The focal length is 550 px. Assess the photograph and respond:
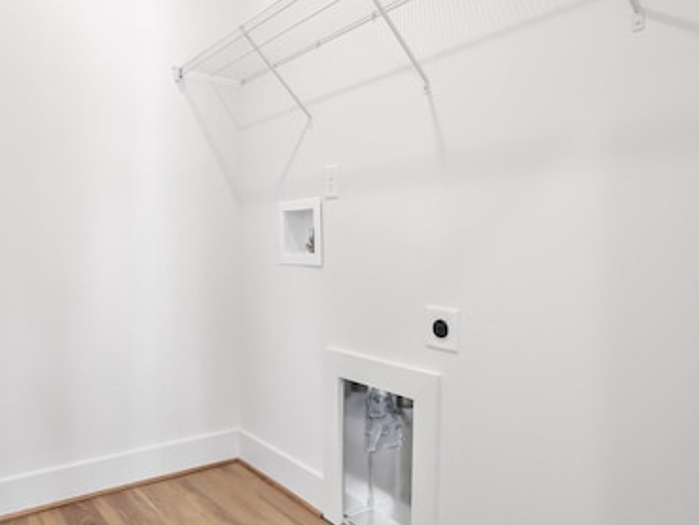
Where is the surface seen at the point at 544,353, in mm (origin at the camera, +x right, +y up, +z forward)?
(463, -217, 1344)

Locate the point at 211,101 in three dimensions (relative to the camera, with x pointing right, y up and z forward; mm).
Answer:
(-638, 737, 2443)

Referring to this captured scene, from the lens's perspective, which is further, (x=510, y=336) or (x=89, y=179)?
(x=89, y=179)

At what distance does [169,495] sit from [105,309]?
2.61ft

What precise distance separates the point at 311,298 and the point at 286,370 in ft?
1.20

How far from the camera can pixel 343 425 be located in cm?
201

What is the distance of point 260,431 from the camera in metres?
2.44

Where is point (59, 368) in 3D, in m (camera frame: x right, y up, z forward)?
(-1.13, -0.41, 2.07)

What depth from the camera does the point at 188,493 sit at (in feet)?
7.24

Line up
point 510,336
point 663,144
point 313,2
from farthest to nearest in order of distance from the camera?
point 313,2
point 510,336
point 663,144

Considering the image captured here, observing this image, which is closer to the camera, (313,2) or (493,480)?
(493,480)

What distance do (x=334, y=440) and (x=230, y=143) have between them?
1.40m

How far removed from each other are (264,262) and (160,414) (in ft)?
2.61

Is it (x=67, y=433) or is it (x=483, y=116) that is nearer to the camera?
(x=483, y=116)

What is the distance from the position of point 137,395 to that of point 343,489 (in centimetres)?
96

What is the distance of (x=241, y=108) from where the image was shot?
2.51 metres

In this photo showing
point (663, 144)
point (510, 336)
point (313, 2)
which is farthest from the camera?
point (313, 2)

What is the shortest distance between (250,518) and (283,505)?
0.16 metres

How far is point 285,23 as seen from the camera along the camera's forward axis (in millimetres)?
2063

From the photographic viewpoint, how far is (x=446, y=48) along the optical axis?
1540 mm

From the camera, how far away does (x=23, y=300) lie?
1.98m

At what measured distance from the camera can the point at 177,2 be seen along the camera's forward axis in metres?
2.32

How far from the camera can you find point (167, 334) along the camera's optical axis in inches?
92.1
